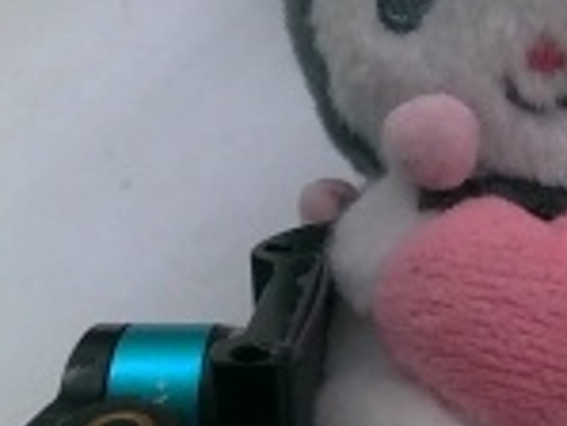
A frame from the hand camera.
Question: Give the pixel coordinates of the pink heart.
Answer: <534, 325>

